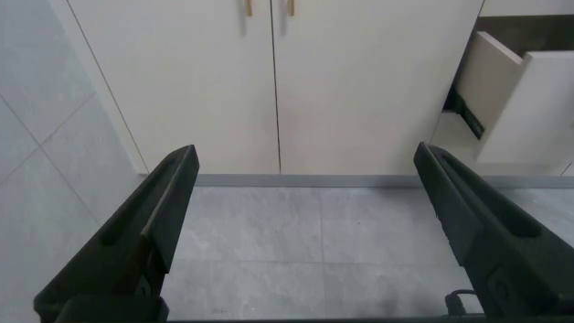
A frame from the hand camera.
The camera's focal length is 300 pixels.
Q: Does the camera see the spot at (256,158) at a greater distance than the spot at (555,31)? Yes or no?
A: yes
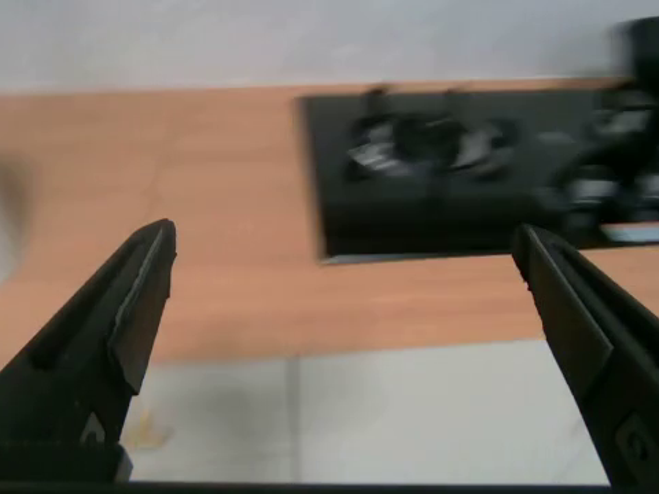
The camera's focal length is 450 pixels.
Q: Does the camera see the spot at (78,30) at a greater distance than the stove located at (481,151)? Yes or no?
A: yes
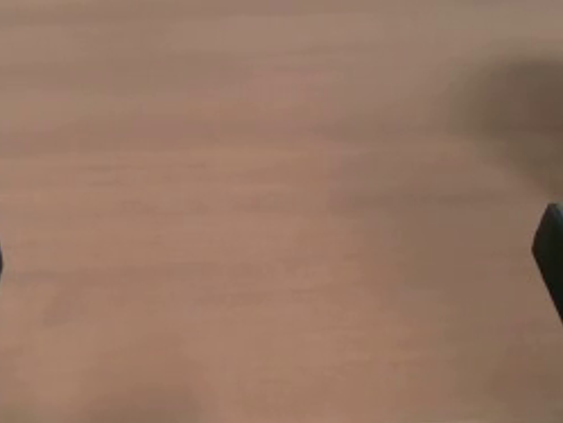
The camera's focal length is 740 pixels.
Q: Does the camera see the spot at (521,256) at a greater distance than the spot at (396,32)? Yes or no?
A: no
